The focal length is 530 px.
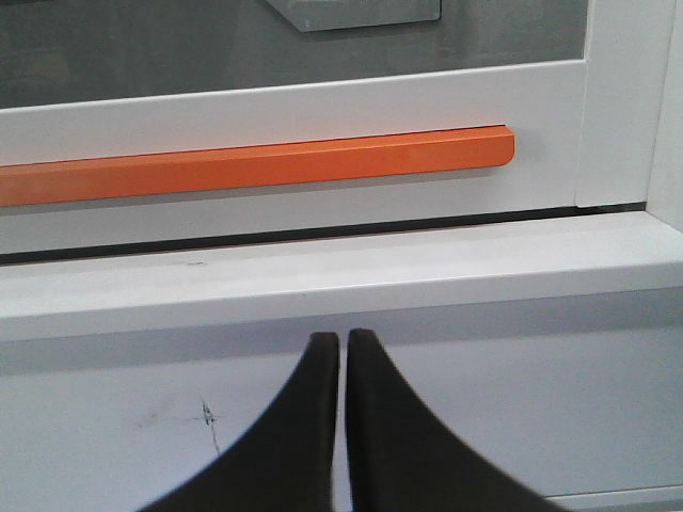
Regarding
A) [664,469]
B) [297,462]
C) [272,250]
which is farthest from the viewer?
[664,469]

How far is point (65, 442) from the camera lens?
39.1 centimetres

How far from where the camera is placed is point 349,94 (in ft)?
1.16

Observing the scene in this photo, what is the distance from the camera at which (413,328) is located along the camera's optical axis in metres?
0.37

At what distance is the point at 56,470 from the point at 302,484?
1.397 ft

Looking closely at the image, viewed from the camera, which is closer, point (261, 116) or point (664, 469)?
point (261, 116)

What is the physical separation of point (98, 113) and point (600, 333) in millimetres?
374

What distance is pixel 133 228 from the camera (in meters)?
0.38

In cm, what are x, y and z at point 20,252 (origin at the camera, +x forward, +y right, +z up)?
(39.5, -24.3, -0.8)

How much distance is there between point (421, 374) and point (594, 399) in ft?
0.43

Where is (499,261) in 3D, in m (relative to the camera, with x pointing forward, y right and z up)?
(0.357, 0.103, -0.014)

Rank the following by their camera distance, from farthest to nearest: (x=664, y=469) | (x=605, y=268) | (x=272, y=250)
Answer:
(x=664, y=469) > (x=272, y=250) > (x=605, y=268)

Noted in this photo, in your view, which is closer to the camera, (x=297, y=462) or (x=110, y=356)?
(x=297, y=462)

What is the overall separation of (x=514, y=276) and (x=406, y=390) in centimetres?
27.6

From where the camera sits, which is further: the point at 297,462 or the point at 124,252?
the point at 124,252

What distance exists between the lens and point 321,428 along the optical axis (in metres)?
0.08

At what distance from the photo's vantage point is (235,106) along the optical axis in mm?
351

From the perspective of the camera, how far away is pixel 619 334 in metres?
0.38

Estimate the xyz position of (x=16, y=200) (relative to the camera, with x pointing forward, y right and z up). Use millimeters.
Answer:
(352, -220, 27)

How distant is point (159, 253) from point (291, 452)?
0.34 m

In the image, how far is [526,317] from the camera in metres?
0.37

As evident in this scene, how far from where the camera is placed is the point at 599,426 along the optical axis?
40.7 cm

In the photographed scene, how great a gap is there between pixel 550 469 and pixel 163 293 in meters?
0.33
